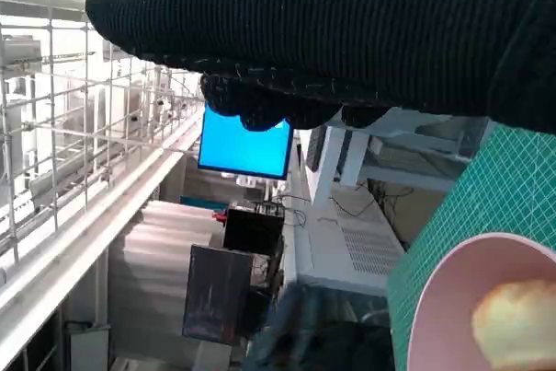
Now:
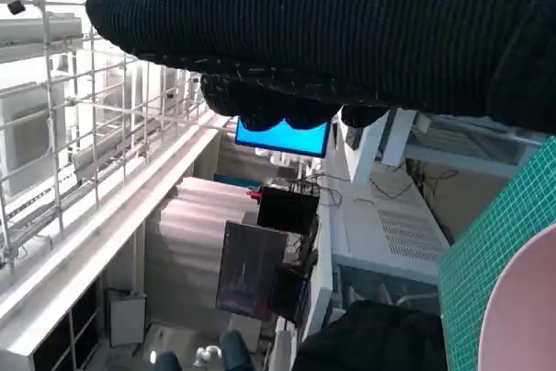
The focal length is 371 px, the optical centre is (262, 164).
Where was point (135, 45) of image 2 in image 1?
on the gripper
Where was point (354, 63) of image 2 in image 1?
on the gripper
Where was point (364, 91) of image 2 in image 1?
on the gripper
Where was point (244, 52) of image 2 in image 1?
on the gripper
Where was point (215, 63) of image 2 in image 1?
on the gripper
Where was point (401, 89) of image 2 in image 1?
on the gripper
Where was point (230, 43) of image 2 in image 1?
on the gripper
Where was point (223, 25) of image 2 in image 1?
on the gripper
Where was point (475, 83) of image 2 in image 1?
on the gripper
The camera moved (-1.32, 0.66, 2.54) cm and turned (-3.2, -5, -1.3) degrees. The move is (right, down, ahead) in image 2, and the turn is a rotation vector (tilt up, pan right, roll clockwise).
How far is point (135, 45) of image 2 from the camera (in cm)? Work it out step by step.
Same point in image 1: it moves with the camera, so can't triangulate
Estimated depth ≈ 7.8 cm
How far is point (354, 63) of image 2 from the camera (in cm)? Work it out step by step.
Same point in image 1: it moves with the camera, so can't triangulate
Estimated depth ≈ 6.4 cm
